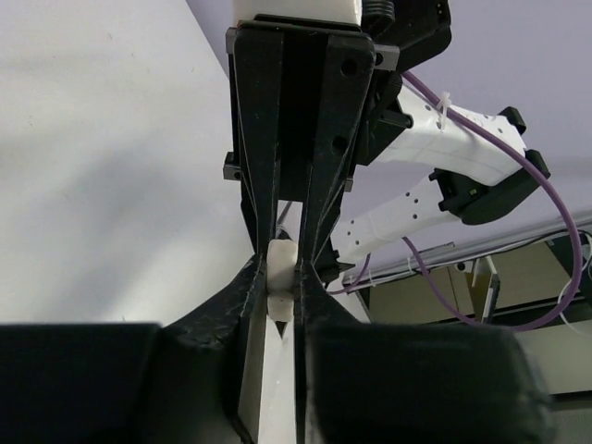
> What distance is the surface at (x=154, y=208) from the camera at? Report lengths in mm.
roughly 468 mm
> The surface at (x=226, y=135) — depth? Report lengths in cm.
roughly 70 cm
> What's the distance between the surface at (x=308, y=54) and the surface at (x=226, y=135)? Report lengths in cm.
roughly 56 cm
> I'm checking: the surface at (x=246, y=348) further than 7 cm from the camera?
yes
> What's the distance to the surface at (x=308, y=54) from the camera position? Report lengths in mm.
roughly 160 mm
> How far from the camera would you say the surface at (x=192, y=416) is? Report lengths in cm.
roughly 6 cm
